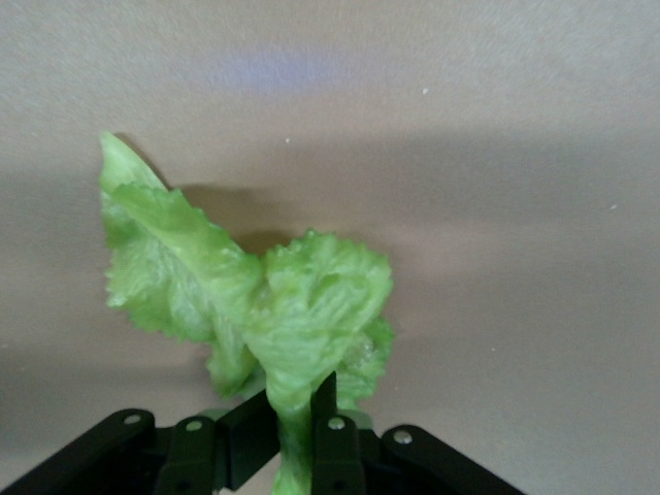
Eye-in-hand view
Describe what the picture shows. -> A black gripper holds a piece of green leafy lettuce over a plain beige-brown surface.
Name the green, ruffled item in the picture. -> a piece of lettuce
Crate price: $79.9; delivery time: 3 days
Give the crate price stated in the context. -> $79.9
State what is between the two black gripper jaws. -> the lettuce's stem end
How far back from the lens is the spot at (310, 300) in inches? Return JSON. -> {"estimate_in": 4.9}
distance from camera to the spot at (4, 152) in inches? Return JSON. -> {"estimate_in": 5.1}
